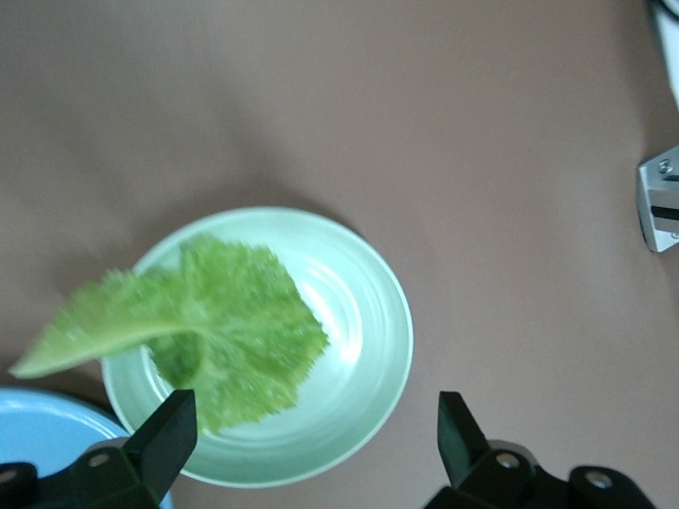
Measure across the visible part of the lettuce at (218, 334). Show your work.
Physical size ≈ 15.4 cm
Edges: (74, 293), (314, 362)
Size in pixels = sqrt((314 - 74)^2 + (362 - 293)^2) = 250 px
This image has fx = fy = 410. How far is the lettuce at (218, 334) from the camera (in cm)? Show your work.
Distance = focal length * physical size / size in pixels = 410 * 15.4 / 250 = 25.3 cm
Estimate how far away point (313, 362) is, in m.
0.293
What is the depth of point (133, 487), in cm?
8.8
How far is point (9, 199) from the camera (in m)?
0.239
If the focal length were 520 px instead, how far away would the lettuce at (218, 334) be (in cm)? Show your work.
Distance = focal length * physical size / size in pixels = 520 * 15.4 / 250 = 32.0 cm
